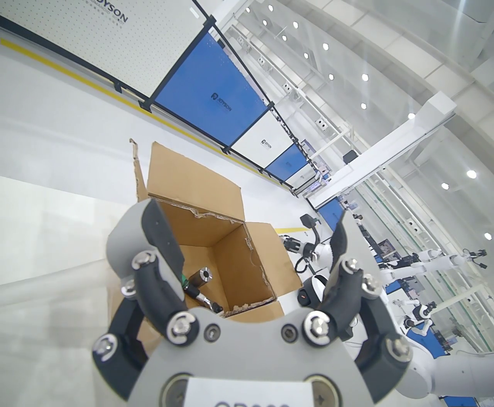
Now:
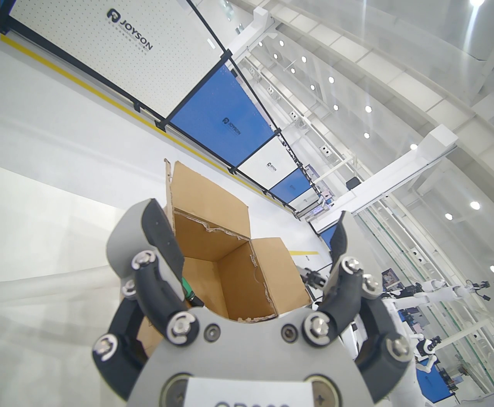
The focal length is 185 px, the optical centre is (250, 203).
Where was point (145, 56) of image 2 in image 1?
[120, 30]
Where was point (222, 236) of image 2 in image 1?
[213, 220]
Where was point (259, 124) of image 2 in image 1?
[251, 98]
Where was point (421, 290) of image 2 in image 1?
[418, 259]
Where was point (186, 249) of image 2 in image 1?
[178, 237]
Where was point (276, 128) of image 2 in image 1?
[269, 102]
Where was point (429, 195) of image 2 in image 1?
[426, 165]
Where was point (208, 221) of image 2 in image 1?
[196, 206]
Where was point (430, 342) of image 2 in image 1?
[425, 307]
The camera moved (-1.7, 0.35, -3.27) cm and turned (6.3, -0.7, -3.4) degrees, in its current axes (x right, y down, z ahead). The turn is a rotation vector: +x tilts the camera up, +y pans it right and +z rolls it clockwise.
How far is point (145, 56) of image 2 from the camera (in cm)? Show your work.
In image 1: (120, 30)
Lens distortion: too large to triangulate
Depth ≈ 161.5 cm
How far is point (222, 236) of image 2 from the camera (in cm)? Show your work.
In image 1: (213, 220)
Lens distortion: small
Corrected for the turn = (213, 220) rotated by (-6.3, 0.7, 3.4) degrees = (213, 239)
Shift in x = 213 - 222 = -9 px, too small to triangulate
Depth ≈ 52.7 cm
